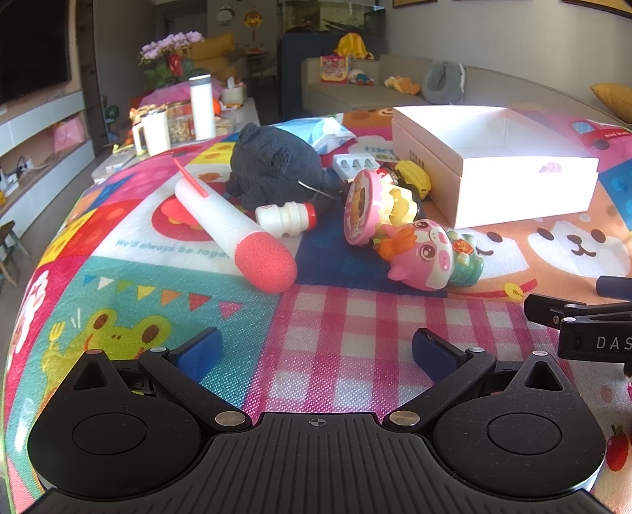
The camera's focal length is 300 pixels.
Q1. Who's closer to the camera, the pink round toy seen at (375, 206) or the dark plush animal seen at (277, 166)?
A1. the pink round toy

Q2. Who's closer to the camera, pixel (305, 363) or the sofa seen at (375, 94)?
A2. pixel (305, 363)

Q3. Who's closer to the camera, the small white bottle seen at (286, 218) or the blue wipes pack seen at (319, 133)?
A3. the small white bottle

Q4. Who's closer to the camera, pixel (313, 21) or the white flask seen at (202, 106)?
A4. the white flask seen at (202, 106)

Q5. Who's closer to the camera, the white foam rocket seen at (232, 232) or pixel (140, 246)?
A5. the white foam rocket seen at (232, 232)

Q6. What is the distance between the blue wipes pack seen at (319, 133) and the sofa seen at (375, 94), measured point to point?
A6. 143.3 cm

